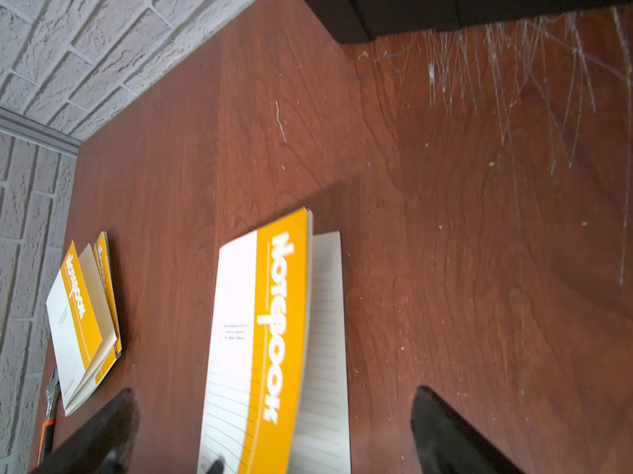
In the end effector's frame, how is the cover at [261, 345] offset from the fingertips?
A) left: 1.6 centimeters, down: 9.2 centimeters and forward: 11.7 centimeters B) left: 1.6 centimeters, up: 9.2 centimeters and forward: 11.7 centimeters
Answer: A)
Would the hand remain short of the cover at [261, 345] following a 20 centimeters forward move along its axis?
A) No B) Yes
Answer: A)
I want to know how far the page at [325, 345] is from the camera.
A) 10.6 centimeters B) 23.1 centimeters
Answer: B)
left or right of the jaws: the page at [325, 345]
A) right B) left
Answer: A)
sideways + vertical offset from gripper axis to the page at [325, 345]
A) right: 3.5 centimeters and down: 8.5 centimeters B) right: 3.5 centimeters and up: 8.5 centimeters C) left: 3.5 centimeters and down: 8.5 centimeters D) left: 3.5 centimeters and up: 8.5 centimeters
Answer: A)
